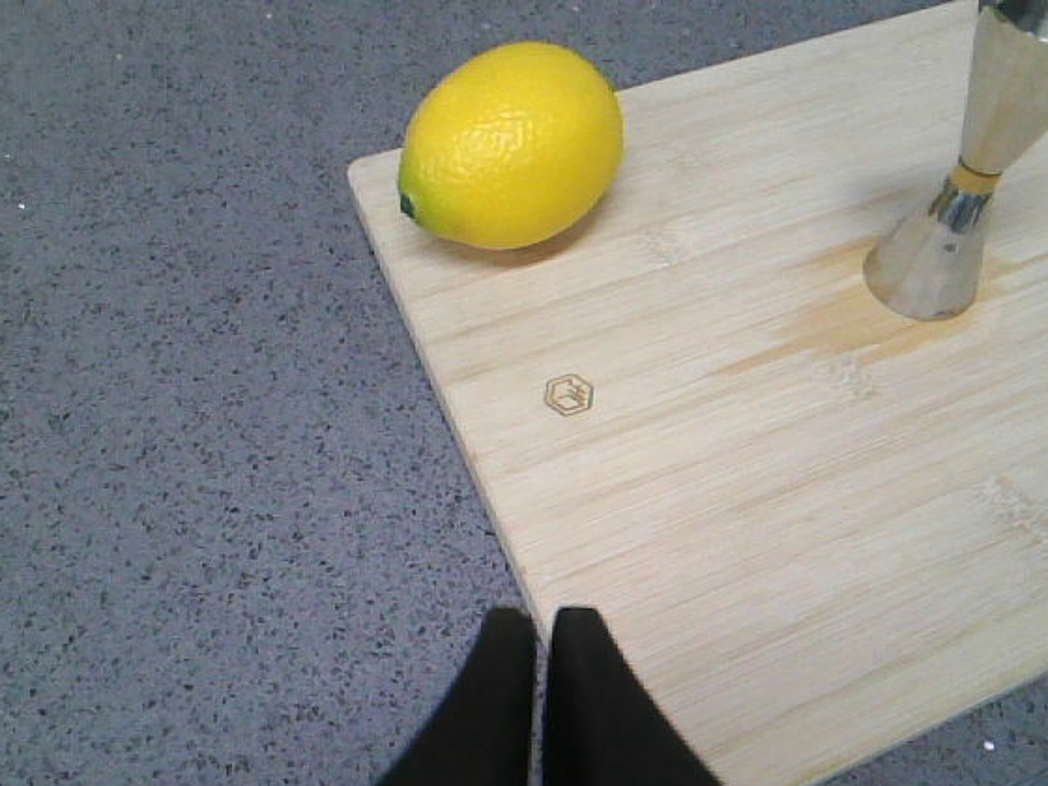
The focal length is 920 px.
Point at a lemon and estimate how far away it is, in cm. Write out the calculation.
Location: (511, 154)
Edges: (405, 145), (622, 145)
Apparent span = 622 - 405 = 217 px
Actual span ≈ 7.5 cm
Distance = focal length × actual span / apparent span = 920 × 7.5 / 217 = 31.8 cm
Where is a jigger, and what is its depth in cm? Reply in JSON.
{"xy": [1043, 51], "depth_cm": 24.7}
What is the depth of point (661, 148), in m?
0.381
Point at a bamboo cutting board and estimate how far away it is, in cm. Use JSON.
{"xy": [839, 519], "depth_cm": 29.0}
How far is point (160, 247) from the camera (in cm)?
36.8
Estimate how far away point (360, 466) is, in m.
0.316
